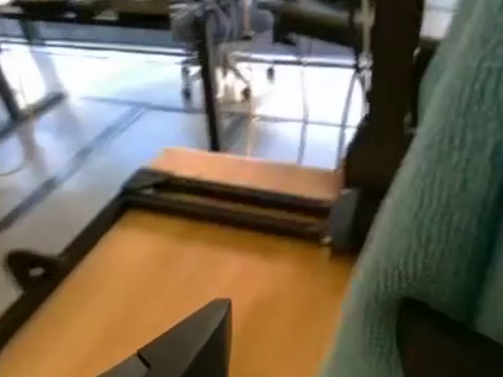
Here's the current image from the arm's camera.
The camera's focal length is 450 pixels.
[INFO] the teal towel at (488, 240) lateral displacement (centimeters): right: 3.4
